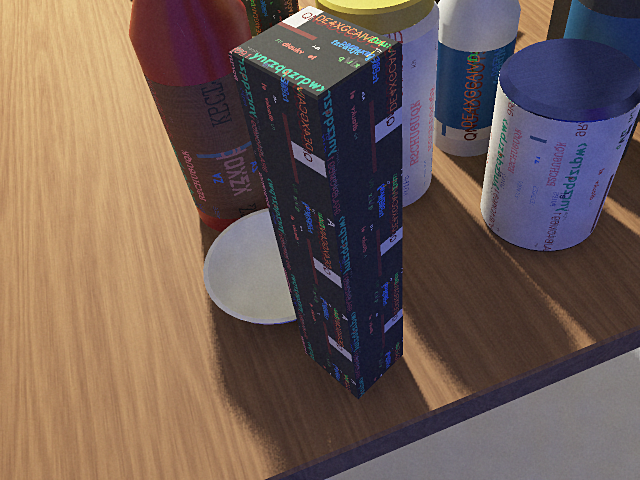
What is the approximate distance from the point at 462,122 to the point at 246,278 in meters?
0.19

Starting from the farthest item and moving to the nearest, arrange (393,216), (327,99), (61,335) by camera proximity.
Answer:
(61,335), (393,216), (327,99)

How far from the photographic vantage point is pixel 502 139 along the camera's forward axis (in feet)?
1.06

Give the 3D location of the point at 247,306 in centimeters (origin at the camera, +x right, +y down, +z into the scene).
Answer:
(-4.5, 4.1, 35.5)

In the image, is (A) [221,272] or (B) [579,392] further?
(B) [579,392]

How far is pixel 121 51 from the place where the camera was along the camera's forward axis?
0.59 m

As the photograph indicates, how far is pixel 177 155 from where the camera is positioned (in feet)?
1.21

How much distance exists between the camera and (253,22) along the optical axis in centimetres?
50.3

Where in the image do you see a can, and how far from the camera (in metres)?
[557, 141], 0.296 metres

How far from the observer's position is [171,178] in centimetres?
45.2

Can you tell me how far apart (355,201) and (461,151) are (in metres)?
0.24

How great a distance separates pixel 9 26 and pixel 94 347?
1.597 ft

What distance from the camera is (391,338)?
0.991 ft

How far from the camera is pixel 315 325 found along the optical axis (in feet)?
0.95

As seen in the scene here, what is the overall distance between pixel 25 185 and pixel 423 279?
0.33 m

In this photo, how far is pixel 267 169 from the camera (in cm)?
22.0

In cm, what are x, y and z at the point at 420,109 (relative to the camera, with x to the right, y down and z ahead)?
(6.0, -7.8, 34.2)
